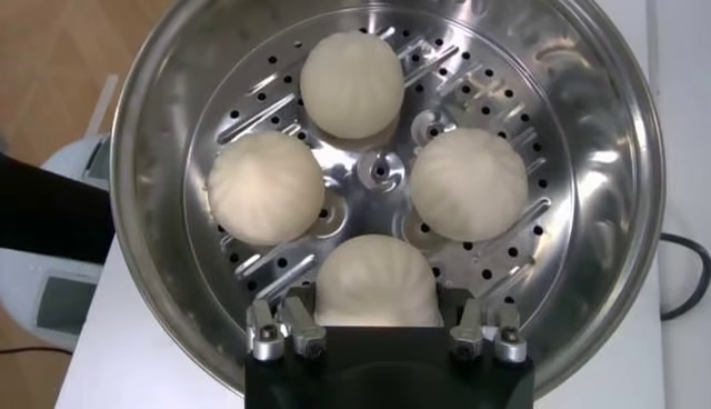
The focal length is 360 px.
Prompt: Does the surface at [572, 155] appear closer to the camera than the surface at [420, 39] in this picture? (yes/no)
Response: Yes

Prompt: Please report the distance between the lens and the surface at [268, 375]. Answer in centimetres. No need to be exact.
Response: 13

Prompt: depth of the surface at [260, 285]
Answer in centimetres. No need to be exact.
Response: 25

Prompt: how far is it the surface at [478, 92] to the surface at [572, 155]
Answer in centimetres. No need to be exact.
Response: 8

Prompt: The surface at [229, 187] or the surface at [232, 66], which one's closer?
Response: surface at [229, 187]

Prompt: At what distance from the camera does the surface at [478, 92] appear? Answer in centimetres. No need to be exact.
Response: 28

